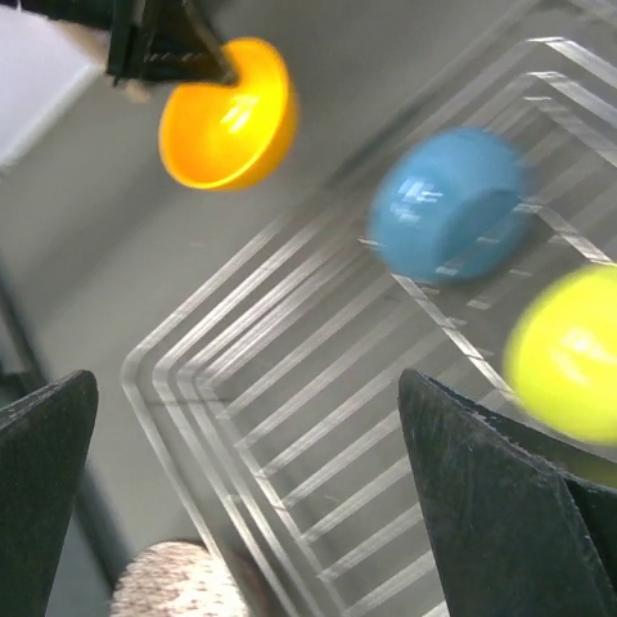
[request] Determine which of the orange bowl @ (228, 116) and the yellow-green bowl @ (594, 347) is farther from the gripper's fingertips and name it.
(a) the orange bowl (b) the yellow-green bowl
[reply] (a) the orange bowl
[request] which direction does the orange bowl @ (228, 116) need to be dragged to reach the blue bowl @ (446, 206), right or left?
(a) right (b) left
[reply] (a) right
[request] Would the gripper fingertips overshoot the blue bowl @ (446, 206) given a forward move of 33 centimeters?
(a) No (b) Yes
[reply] (b) Yes
